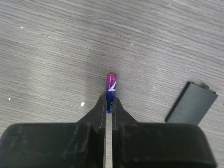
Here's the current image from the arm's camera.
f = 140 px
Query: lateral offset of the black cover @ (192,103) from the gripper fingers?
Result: Roughly 9.2 cm right.
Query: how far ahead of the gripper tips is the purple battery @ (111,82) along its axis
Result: Around 0.8 cm forward.
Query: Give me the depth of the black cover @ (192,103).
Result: Approximately 15.3 cm.
